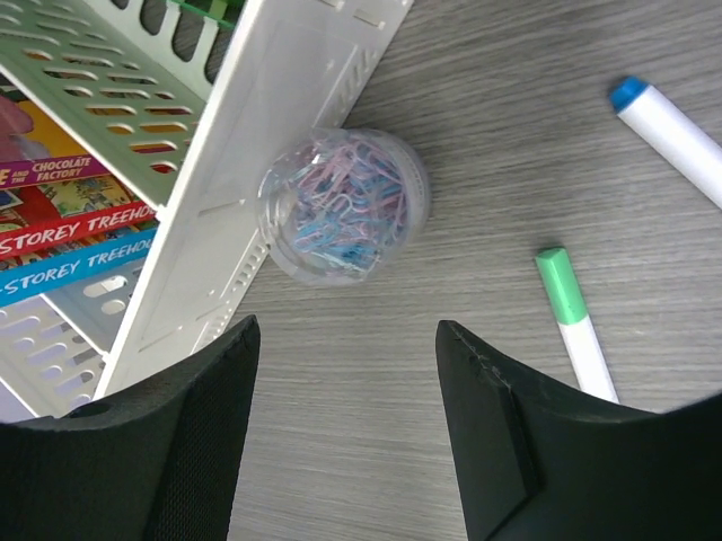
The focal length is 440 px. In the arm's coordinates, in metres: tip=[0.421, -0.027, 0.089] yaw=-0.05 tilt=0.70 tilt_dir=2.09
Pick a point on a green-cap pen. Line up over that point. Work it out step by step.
Green-cap pen: at (570, 310)
Where the gripper would land: (417, 269)
Offset right in the picture ≈ 0.068 m
Offset up in the picture ≈ -0.007 m
Picture right, in the arm's axes = (cos(yaw), sin(yaw)) = (cos(-0.05), sin(-0.05)) = (0.999, -0.050)
Picture up, in the arm's axes = (-sin(yaw), cos(yaw)) = (0.050, 0.999)
Move = offset right × picture right + offset up × picture up = 0.068 × (0.999, -0.050) + (-0.007) × (0.050, 0.999) = (0.068, -0.010) m
Goal = tip + move = (0.421, -0.027) + (0.068, -0.010) = (0.489, -0.037) m
Length of the move = √(0.068² + (-0.010)²) = 0.069 m
Lined up before the move (within 0.02 m)? 0.069 ≥ 0.02, so no
